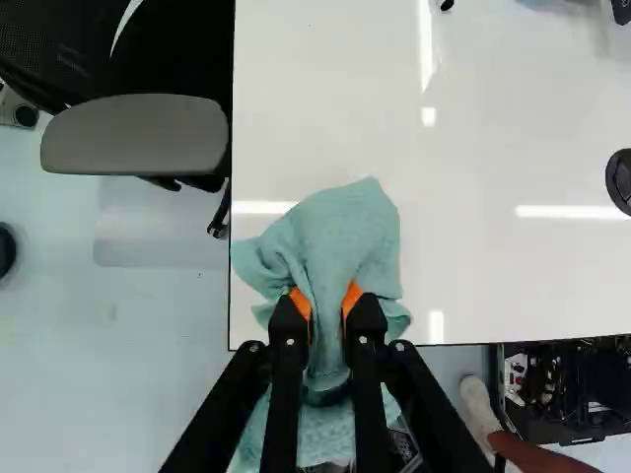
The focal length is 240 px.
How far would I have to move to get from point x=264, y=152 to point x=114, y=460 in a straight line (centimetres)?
Around 146.9cm.
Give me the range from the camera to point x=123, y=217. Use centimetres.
Around 102.4cm.
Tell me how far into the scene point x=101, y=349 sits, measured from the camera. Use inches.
Around 38.5in.
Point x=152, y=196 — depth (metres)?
Around 1.034m.
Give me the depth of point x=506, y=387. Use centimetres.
Around 91.6cm.
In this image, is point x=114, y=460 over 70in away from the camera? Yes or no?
No.
